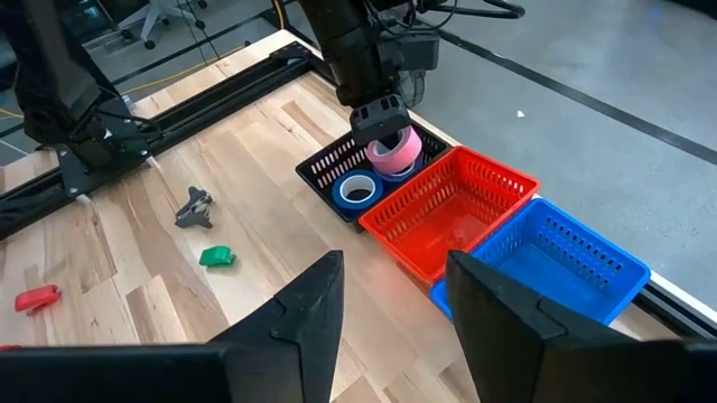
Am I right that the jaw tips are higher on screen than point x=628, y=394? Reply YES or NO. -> YES
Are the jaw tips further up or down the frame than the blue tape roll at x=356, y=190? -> down
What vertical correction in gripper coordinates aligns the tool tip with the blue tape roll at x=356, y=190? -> down by 9.3 centimetres
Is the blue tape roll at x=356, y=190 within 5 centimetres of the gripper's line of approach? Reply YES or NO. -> NO
